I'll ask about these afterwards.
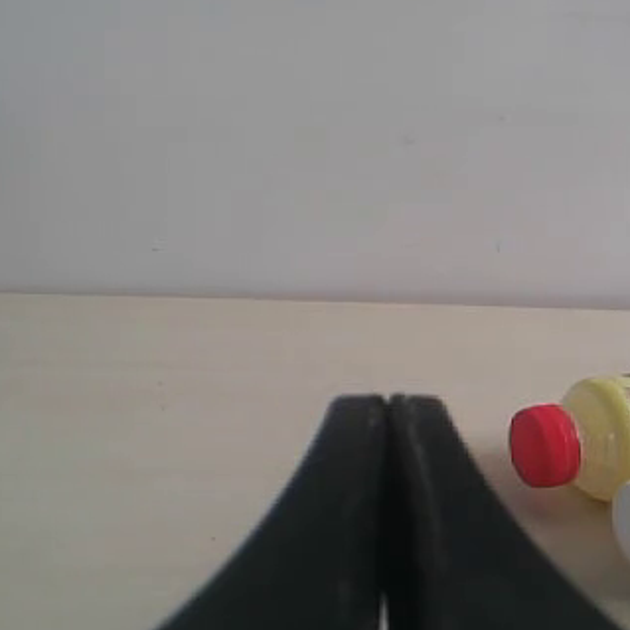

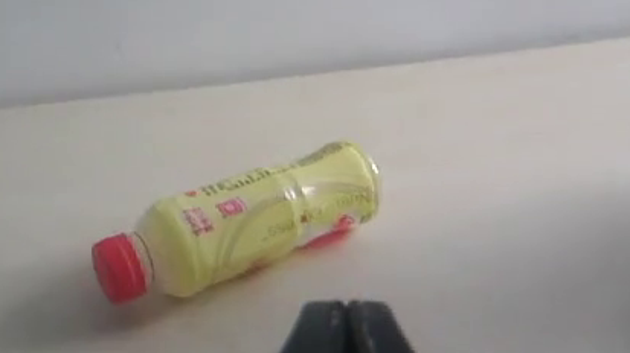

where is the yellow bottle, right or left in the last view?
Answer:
Left.
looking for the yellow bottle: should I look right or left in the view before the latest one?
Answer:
Right.
